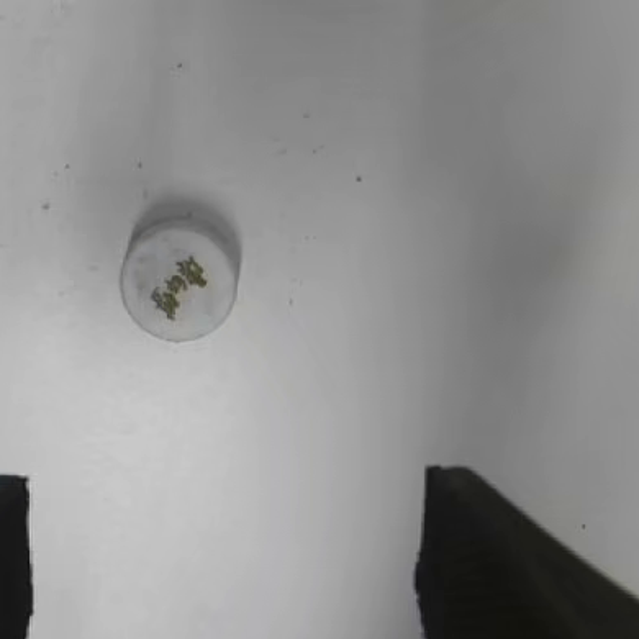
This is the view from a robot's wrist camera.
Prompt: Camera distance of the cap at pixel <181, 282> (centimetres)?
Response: approximately 19.4cm

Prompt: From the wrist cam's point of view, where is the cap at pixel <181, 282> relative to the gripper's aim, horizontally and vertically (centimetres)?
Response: 1.0cm left / 1.1cm up

